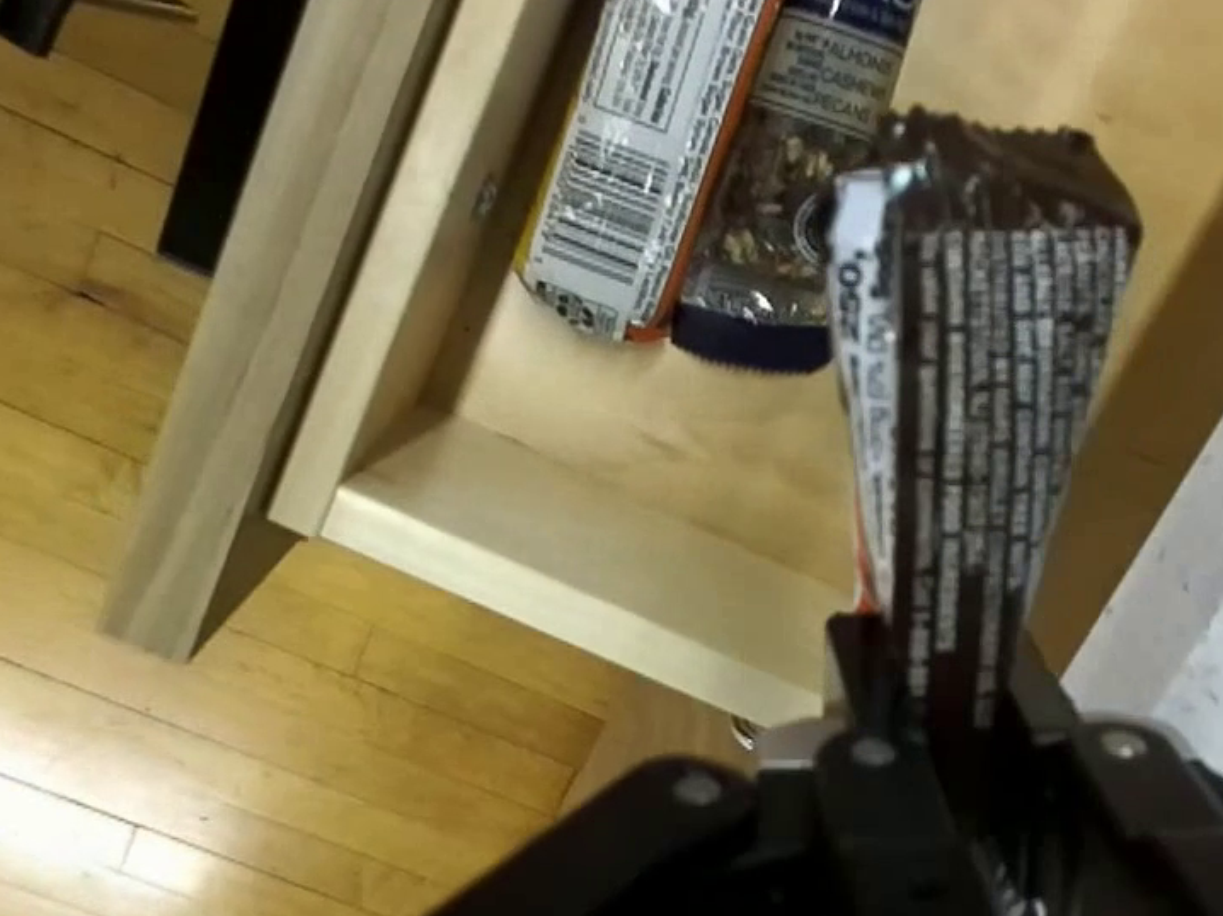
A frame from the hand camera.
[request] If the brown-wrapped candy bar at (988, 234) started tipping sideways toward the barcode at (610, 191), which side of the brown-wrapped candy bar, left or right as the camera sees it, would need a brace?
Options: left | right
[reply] left
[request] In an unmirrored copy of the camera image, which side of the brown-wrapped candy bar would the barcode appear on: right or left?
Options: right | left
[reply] left
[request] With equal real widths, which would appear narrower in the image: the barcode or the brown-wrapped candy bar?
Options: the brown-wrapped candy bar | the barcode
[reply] the barcode
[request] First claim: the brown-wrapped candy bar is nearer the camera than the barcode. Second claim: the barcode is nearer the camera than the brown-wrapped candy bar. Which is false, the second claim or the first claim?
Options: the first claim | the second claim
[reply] the second claim
